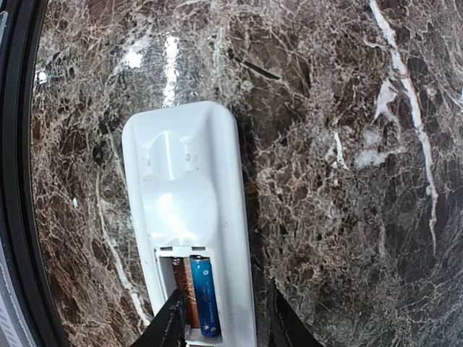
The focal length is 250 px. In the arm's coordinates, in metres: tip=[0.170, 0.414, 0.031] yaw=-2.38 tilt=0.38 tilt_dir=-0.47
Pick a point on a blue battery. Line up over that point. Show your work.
Blue battery: pixel (201, 269)
Spot straight below the gripper: (226, 298)
Error right in the image ≈ -0.010 m
Error up in the image ≈ 0.013 m
Image right, in the arm's axes = (cos(yaw), sin(yaw)) = (cos(-2.38), sin(-2.38)) = (-0.724, -0.690)
Image up, in the arm's axes = (-sin(yaw), cos(yaw)) = (0.690, -0.724)
Move = error right * image right + error up * image up = -0.010 * (-0.724, -0.690) + 0.013 * (0.690, -0.724) = (0.016, -0.003) m
Target = tip + move = (0.170, 0.414) + (0.016, -0.003) = (0.186, 0.411) m
Distance to move = sqrt(0.016^2 + (-0.003)^2) = 0.016 m
Lined up before the move (within 0.02 m)? 0.016 < 0.02, so yes
